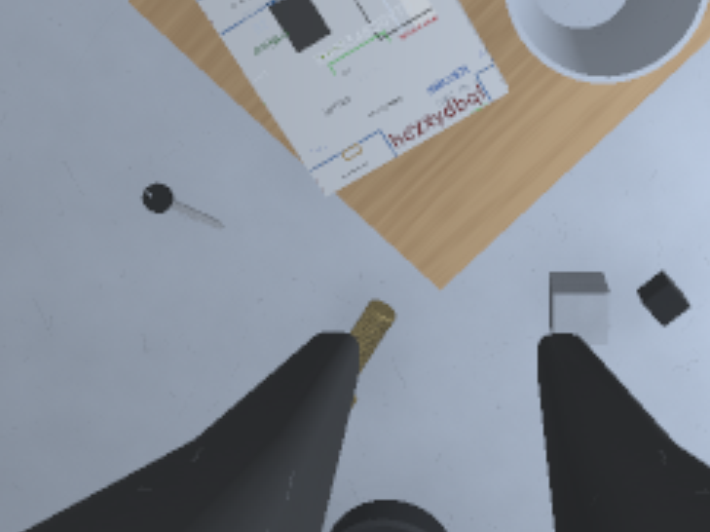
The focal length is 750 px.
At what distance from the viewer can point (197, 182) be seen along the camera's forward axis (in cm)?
48.4

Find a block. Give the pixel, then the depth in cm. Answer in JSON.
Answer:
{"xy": [579, 305], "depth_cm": 43.5}

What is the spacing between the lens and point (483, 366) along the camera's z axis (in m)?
0.499

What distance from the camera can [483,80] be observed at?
15.99 inches

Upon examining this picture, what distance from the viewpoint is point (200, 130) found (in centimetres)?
47.1

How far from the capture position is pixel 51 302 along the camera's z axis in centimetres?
53.4

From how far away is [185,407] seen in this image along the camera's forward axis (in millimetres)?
548

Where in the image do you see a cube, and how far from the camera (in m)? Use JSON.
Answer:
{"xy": [664, 299], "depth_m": 0.437}

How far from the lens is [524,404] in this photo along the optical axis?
50.4 centimetres

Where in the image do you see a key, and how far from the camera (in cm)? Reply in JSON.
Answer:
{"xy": [168, 203], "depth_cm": 48.9}

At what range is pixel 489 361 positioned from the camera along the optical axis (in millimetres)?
496
